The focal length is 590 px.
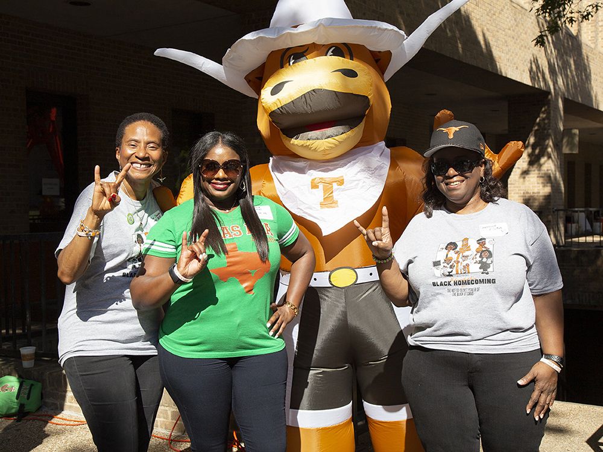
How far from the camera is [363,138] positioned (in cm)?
331

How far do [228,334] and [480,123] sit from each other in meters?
19.6

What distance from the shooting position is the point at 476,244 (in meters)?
2.29

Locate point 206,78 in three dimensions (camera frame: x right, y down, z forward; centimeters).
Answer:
(-171, -266, 1061)

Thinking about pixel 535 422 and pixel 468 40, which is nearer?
pixel 535 422

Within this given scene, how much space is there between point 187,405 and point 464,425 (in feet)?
3.54

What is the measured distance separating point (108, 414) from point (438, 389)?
4.38 feet

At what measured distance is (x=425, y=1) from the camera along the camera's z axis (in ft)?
29.9

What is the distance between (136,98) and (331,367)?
7.63 metres

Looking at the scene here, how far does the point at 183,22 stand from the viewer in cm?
820

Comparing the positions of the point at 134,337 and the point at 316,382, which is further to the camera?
the point at 316,382

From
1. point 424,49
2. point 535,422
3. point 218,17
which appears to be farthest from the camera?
point 424,49

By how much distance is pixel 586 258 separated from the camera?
11.6 metres

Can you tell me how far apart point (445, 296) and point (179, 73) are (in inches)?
346

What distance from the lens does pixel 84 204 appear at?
7.83 ft

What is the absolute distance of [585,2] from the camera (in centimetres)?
1641

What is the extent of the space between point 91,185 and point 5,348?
3849 mm

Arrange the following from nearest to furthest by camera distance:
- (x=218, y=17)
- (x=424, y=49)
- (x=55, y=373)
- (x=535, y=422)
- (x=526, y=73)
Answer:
(x=535, y=422) → (x=55, y=373) → (x=218, y=17) → (x=424, y=49) → (x=526, y=73)

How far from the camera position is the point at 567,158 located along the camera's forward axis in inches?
1061

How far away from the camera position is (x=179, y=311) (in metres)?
2.34

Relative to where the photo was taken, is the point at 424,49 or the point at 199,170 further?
the point at 424,49

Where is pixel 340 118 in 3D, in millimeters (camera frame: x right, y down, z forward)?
(209, -570, 3131)

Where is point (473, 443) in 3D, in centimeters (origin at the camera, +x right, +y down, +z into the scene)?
(67, 85, 230)
